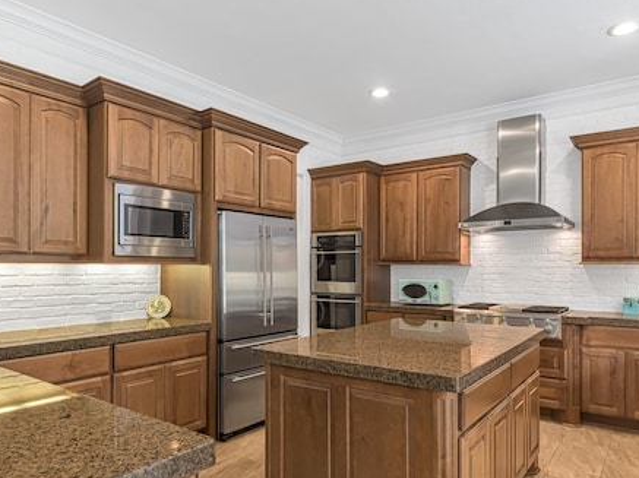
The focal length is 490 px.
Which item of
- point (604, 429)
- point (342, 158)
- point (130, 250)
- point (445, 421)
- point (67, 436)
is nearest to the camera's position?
point (67, 436)

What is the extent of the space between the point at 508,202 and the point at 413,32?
214cm

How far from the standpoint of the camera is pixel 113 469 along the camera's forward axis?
84 centimetres

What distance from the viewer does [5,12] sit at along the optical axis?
10.0ft

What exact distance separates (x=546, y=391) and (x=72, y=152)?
4099 mm

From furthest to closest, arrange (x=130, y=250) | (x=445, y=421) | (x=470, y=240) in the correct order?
(x=470, y=240), (x=130, y=250), (x=445, y=421)

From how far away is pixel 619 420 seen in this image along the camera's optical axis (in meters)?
3.98

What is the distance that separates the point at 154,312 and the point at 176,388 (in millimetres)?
698

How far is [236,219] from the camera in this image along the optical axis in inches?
153

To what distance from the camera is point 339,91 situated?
15.2ft

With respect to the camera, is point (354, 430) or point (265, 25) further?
point (265, 25)

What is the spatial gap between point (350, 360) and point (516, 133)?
3.69m

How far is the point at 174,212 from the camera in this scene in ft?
11.9

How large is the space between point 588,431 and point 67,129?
4.47 metres

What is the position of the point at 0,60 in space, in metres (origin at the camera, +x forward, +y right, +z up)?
(2.85, -1.87, 1.04)

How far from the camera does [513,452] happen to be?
250 centimetres

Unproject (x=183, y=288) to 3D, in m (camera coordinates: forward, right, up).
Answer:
(3.83, -1.09, -0.40)

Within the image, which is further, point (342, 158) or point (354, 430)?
point (342, 158)

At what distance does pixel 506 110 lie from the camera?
511 centimetres

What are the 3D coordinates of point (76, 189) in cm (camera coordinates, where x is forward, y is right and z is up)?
(320, -161, 33)

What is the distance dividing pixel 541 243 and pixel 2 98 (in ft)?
15.1

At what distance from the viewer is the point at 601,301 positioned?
4556 mm

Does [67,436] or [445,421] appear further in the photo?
[445,421]
